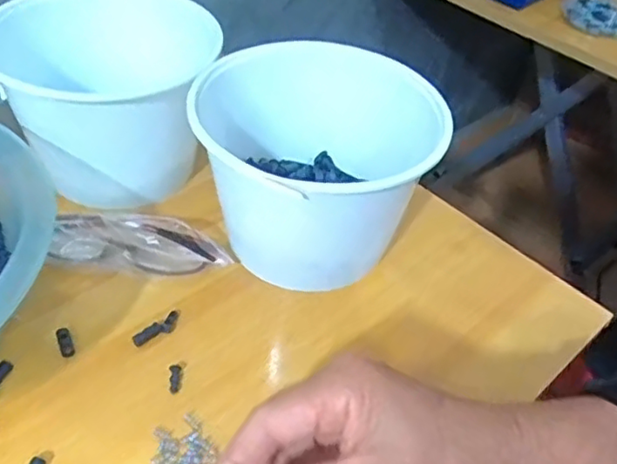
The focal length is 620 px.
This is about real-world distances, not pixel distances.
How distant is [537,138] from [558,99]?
0.576ft

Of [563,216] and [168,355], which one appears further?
[563,216]

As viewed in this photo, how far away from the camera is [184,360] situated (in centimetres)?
38.3

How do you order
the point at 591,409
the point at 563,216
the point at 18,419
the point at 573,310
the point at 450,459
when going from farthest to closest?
1. the point at 563,216
2. the point at 573,310
3. the point at 18,419
4. the point at 591,409
5. the point at 450,459

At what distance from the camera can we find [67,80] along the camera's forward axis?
1.600 feet

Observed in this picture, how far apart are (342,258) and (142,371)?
143 millimetres

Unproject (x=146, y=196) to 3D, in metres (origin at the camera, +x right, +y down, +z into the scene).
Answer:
(-0.121, -0.026, 0.465)

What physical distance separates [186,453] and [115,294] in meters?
0.12

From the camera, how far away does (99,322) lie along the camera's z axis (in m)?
0.40

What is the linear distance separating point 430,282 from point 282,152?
0.510 feet

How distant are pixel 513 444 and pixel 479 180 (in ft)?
3.31

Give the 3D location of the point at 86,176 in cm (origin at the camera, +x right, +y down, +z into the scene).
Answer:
(-15.7, -3.9, 44.2)

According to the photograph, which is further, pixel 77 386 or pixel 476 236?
pixel 476 236

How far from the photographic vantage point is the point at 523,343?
1.403ft

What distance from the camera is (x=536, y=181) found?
3.853 ft

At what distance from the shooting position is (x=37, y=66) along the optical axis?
19.01 inches

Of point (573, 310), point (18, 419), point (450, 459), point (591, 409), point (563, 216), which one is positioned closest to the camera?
point (450, 459)

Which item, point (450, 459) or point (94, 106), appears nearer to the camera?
point (450, 459)

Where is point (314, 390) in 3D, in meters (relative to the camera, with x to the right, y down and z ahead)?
(0.002, 0.064, 0.251)

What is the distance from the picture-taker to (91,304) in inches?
15.94

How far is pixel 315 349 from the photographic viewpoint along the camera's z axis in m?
0.40

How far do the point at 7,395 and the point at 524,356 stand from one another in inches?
12.72

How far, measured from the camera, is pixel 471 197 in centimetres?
124.2
